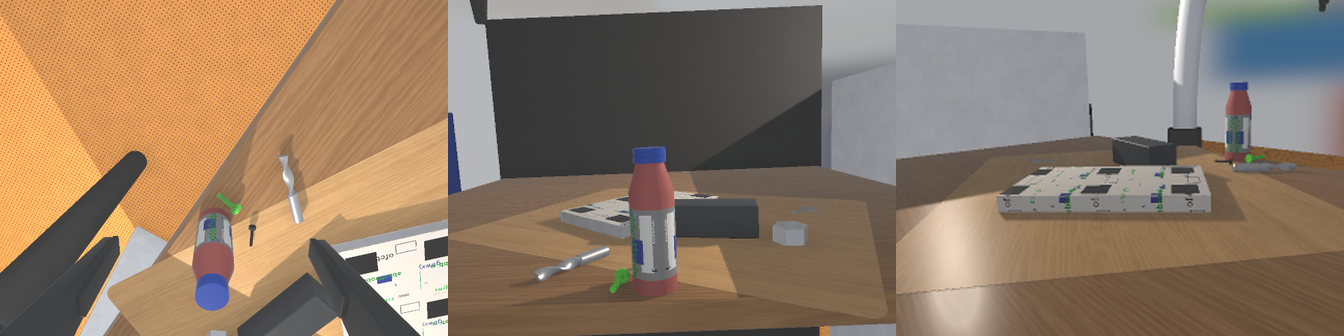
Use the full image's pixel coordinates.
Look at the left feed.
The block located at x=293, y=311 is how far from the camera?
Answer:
0.380 m
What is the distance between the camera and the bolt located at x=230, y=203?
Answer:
0.367 m
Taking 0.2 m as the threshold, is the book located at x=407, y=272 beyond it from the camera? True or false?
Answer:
true
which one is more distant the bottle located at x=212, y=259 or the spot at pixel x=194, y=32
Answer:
the spot at pixel x=194, y=32
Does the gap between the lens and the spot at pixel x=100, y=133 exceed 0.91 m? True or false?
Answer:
true
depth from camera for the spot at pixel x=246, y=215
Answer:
0.383 m
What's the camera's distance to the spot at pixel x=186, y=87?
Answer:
1.098 m
